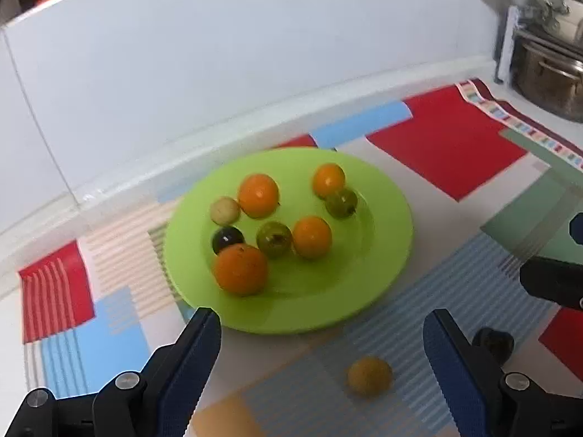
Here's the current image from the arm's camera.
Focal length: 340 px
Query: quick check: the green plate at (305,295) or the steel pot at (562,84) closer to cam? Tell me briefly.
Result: The green plate is closer to the camera.
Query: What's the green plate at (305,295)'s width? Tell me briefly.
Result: Around 8.4 inches across.
